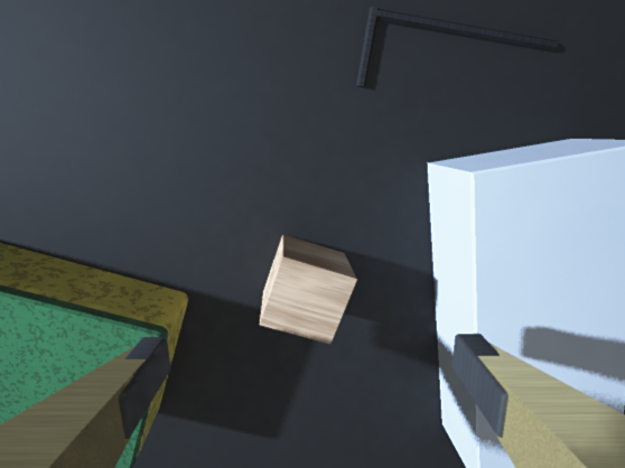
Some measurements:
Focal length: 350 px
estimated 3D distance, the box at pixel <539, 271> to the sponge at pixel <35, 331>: 19 cm
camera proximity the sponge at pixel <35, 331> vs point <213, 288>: The sponge at pixel <35, 331>
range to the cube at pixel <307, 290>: 14 cm
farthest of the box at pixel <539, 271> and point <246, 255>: Point <246, 255>
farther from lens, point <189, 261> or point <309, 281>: Point <189, 261>
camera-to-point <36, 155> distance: 14 cm
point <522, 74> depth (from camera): 15 cm
